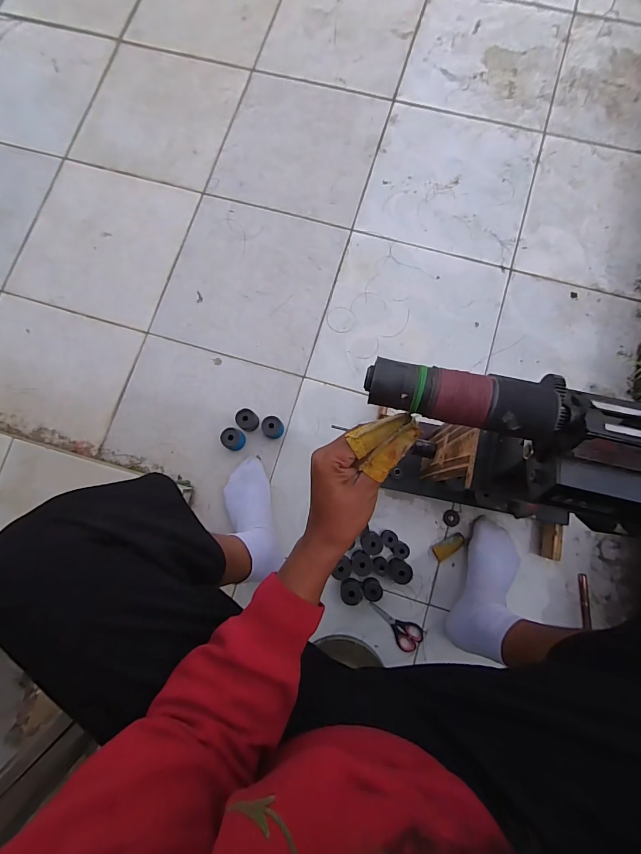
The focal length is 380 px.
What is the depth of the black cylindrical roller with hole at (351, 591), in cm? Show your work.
Endpoints: (351, 577), (351, 606)
Physical size ≈ 5.9 cm
Apparent size = 606 − 577 = 29 px
Distance = focal length × physical size ÷ apparent size = 380 × 5.9 ÷ 29 = 77.3 cm
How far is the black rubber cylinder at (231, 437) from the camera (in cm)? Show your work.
Endpoints: (220, 438), (246, 438)
Physical size ≈ 5.9 cm
Apparent size = 246 − 220 = 26 px
Distance = focal length × physical size ÷ apparent size = 380 × 5.9 ÷ 26 = 86.2 cm
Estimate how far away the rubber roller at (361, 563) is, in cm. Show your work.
Endpoints: (360, 550), (360, 577)
Physical size ≈ 5.6 cm
Apparent size = 577 − 550 = 27 px
Distance = focal length × physical size ÷ apparent size = 380 × 5.6 ÷ 27 = 78.8 cm
